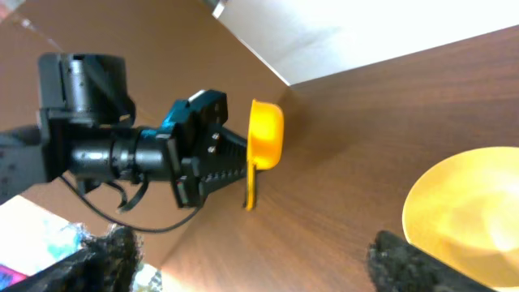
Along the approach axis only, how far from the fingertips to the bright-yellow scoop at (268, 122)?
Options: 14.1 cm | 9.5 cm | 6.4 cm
14.1 cm
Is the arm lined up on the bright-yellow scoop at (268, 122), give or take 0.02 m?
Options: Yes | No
Yes
